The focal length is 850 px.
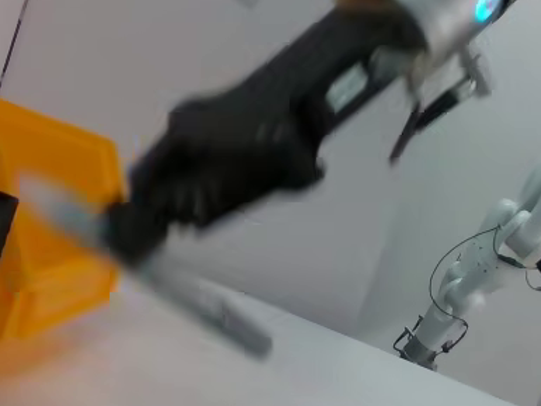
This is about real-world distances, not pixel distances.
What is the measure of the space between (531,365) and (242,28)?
6.617ft

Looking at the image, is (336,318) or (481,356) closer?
(336,318)

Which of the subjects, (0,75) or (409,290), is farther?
(409,290)

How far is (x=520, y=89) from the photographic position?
95.08 inches

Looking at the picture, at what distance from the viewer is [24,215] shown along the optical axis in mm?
534

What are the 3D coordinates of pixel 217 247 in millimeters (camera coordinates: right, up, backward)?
(-51, -43, -811)

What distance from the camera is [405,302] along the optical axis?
2.52 meters

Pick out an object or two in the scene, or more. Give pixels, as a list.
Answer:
- knife (191, 299)

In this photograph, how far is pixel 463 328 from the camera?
77.22 inches

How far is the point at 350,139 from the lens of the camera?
2.570 feet

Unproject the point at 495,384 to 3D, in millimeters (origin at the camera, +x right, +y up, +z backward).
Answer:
(664, -536, -2547)

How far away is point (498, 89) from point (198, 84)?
1791 millimetres

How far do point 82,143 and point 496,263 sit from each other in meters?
1.47

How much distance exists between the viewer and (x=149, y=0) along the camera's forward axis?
2.611 ft

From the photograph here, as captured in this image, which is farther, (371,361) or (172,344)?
(371,361)

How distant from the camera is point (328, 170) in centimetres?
79.0

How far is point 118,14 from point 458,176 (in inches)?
70.71

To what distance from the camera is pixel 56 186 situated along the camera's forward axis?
0.53 metres
